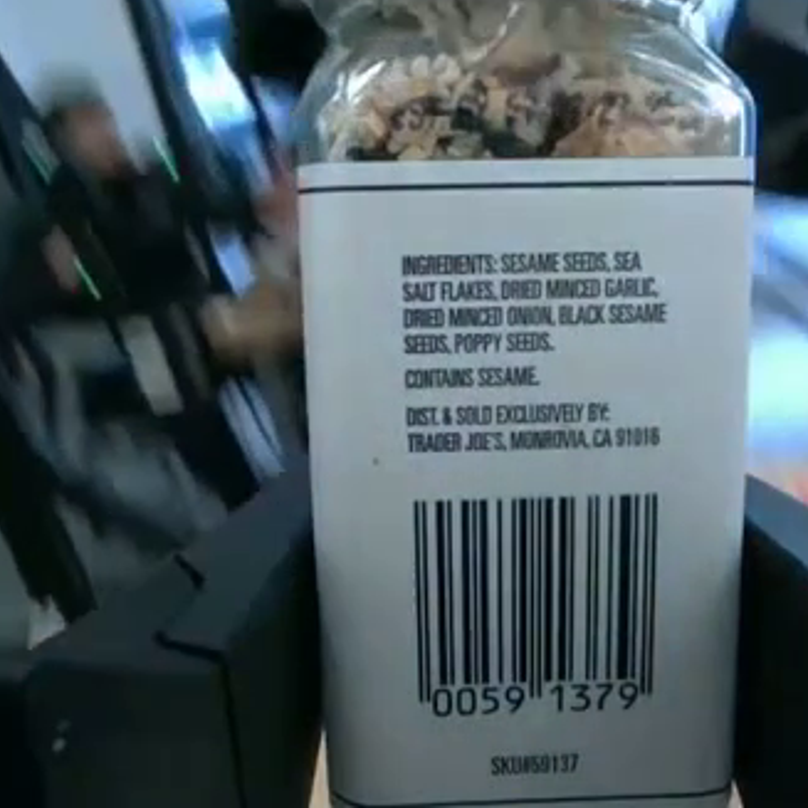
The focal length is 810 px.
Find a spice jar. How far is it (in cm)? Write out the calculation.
Position in the image: (527, 119)
Edges: (307, 361), (744, 361)
Size in pixels = 744 - 307 = 437 px
True size ≈ 4.0 cm
Depth = focal length × true size / size in pixels = 810 × 4.0 / 437 = 7.4 cm
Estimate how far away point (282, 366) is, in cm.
177.7
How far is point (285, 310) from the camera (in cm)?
174.5
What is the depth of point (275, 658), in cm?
7.0
